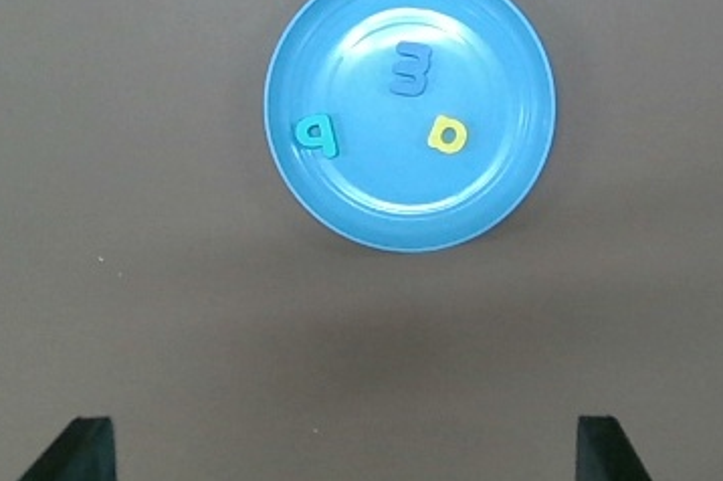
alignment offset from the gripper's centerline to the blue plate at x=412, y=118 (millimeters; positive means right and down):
(+20, -42)
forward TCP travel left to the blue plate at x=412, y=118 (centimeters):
39.1
